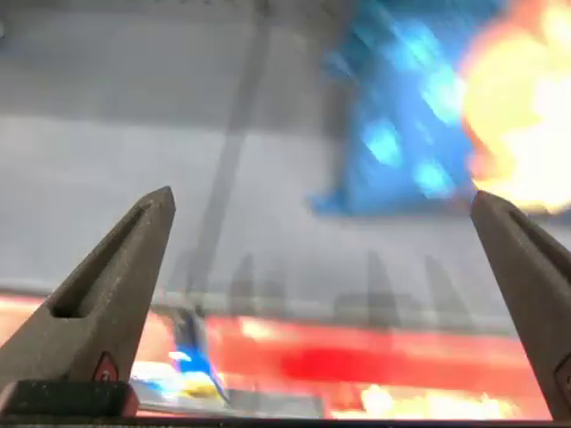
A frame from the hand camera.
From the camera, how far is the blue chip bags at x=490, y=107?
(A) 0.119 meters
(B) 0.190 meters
B
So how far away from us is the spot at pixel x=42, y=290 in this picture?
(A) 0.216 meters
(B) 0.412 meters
A
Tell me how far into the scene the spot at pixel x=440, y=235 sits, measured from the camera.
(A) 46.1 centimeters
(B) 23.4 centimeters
B
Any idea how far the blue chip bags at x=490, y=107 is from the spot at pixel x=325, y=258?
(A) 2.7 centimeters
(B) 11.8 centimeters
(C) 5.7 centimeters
B
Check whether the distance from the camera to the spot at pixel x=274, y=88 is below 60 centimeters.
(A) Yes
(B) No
A
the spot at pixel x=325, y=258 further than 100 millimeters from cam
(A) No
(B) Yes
B
